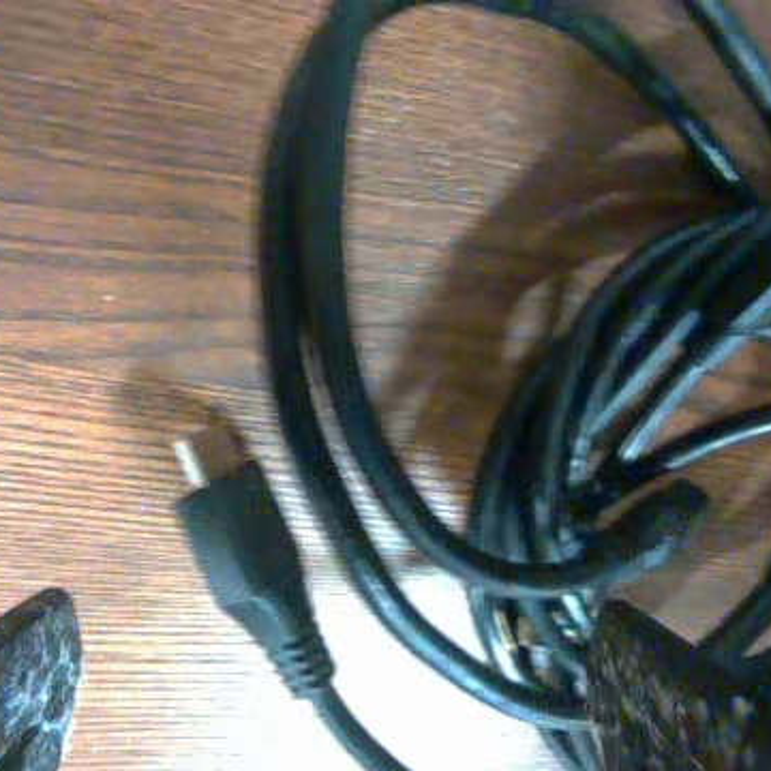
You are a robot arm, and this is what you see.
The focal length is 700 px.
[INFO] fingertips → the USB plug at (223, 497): 43 mm
